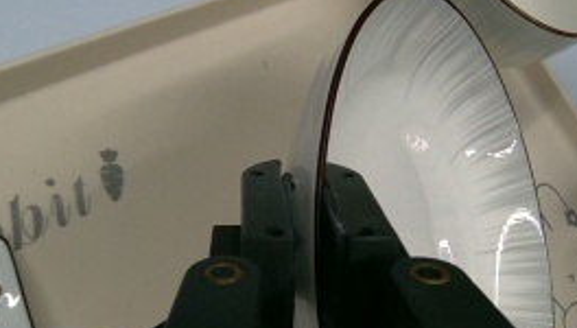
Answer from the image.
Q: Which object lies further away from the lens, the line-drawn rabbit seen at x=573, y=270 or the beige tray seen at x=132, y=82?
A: The line-drawn rabbit
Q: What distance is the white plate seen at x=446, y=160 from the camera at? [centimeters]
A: 20.5 centimeters
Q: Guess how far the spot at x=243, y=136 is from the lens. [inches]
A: 8.0 inches
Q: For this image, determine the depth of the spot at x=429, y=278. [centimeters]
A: 7.5 centimeters
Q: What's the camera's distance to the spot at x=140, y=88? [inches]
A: 7.5 inches
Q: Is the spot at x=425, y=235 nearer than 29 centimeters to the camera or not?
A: Yes
